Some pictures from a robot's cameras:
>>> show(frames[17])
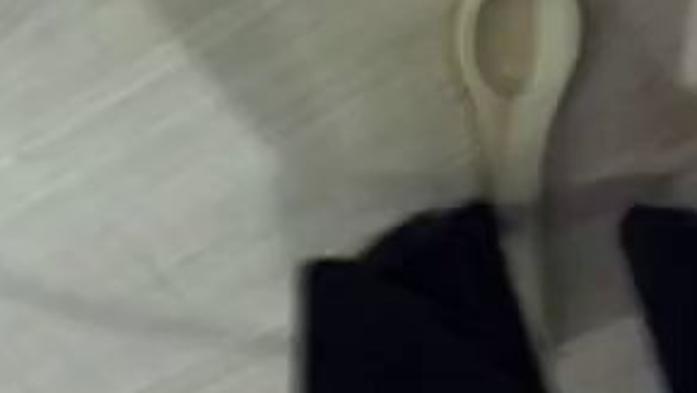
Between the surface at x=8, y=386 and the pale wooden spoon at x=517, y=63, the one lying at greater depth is the surface at x=8, y=386.
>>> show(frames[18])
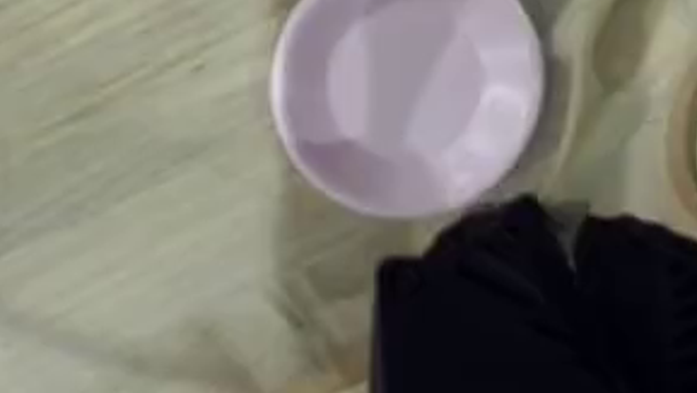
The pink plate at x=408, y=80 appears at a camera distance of 258 millimeters.
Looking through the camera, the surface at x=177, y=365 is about 286 millimeters away.
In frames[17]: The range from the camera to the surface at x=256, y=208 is 206 millimeters.
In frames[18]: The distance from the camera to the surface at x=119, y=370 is 284 millimeters.
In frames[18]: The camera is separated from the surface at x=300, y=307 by 283 millimeters.
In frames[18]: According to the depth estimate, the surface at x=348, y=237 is 277 millimeters from the camera.
